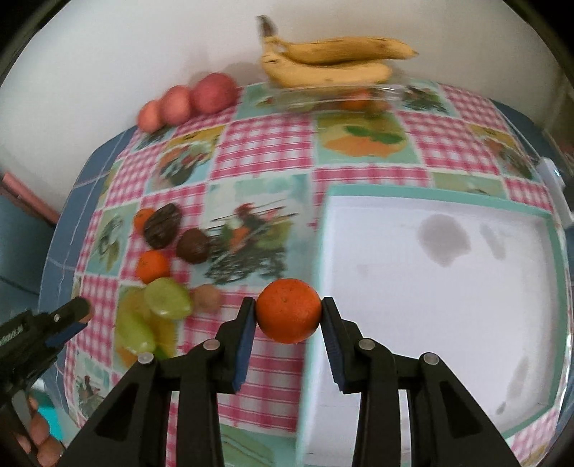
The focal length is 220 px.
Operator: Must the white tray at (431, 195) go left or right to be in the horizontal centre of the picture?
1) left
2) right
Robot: 1) left
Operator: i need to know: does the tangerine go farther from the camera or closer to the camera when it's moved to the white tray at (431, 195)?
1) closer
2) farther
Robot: 2) farther
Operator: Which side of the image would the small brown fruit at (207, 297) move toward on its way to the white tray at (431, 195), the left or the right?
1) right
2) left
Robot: 1) right
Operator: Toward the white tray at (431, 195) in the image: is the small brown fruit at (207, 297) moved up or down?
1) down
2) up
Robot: 2) up
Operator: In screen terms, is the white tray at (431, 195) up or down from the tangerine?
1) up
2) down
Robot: 1) up
